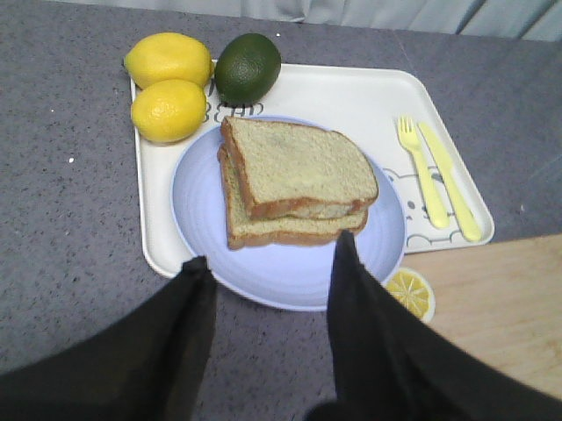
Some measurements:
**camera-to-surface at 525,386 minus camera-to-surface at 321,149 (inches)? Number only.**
-13.6

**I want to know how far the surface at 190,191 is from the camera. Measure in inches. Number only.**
15.7

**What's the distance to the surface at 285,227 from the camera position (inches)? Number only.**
15.1

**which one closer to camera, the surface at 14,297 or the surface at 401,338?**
surface at 401,338

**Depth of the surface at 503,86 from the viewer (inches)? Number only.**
26.1

